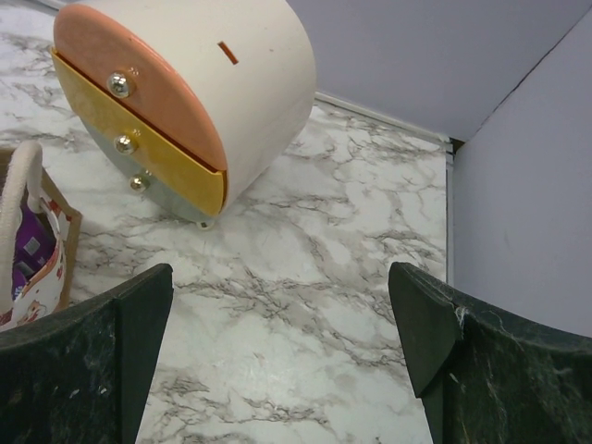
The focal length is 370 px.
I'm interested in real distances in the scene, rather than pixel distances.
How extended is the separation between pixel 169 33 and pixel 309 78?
15.8cm

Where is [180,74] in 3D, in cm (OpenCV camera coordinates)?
(-9.3, -11.8, 28.7)

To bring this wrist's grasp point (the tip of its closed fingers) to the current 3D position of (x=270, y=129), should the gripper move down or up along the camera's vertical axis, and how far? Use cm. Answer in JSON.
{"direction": "up", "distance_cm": 11.7}

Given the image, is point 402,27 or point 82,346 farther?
point 402,27

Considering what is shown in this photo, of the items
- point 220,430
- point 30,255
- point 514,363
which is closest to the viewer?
point 514,363

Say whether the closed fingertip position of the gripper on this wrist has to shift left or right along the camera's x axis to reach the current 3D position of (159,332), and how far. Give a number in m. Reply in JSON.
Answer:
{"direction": "left", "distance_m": 0.044}

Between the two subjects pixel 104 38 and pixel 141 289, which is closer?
pixel 141 289

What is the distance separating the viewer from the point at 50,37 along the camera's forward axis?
59.1 cm

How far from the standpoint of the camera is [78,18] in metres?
0.301

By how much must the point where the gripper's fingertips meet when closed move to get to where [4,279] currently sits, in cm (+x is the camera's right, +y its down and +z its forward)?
(-17.9, 1.7, 7.8)

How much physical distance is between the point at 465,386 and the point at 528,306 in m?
0.438

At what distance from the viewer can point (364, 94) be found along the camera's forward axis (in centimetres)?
67.6

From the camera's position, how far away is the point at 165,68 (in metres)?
0.285

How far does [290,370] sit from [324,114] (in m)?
0.435

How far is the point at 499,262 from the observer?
519 millimetres

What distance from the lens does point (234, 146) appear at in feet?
1.093

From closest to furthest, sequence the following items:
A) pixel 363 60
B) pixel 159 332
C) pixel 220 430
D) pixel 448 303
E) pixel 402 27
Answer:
1. pixel 448 303
2. pixel 159 332
3. pixel 220 430
4. pixel 402 27
5. pixel 363 60

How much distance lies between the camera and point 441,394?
0.098 m

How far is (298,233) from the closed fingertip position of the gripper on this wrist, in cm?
37.9

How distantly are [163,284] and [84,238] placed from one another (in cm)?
38.5

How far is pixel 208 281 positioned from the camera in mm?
466

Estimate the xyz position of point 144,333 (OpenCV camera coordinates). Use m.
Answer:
(-0.050, 0.036, 0.118)

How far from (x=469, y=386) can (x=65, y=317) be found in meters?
0.099

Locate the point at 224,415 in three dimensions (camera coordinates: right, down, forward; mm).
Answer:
(-81, 213, 400)

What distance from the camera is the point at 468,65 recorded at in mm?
591

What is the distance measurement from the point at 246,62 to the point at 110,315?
289 millimetres

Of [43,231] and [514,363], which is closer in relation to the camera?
[514,363]
